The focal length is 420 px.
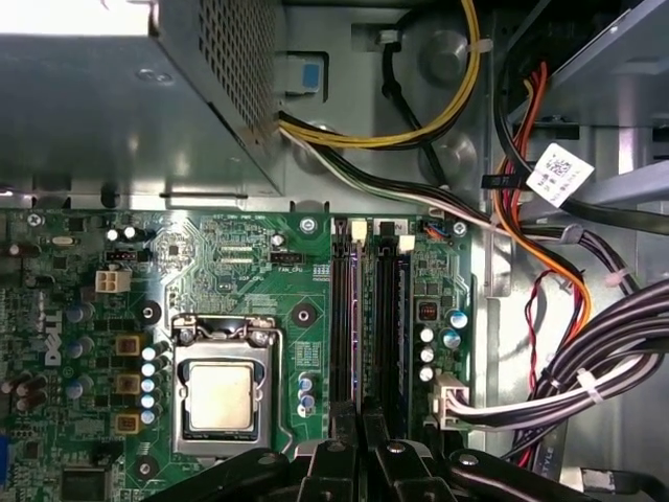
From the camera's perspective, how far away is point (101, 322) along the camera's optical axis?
19.7 cm

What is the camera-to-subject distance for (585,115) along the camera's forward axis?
0.624 ft

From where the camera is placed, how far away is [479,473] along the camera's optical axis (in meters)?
0.095

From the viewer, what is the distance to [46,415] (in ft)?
0.645

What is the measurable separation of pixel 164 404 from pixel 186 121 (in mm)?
149

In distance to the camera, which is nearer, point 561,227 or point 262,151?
point 262,151

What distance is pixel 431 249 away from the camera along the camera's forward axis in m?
0.198

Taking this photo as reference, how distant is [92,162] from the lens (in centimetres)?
14.3

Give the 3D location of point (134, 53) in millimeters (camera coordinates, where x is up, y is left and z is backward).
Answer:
(31, 31, -64)

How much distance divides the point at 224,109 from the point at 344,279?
0.343 ft

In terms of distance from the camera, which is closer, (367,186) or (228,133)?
(228,133)

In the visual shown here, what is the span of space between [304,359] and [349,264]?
51mm

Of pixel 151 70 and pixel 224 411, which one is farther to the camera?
pixel 224 411

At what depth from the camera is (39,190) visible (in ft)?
0.665

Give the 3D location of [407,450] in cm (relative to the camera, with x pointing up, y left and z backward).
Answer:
(-5.1, -1.9, -10.7)

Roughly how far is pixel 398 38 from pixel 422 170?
6.7 centimetres

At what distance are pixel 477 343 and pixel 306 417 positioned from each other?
0.294ft

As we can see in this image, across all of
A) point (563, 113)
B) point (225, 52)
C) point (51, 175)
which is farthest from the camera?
point (563, 113)

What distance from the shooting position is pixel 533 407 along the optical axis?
0.461 feet

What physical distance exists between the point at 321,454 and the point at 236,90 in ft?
0.314

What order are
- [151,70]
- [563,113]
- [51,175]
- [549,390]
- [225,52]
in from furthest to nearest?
[563,113]
[51,175]
[549,390]
[225,52]
[151,70]

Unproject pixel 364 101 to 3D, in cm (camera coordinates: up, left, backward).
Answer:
(7.8, -1.6, -20.9)

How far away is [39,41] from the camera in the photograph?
0.061m
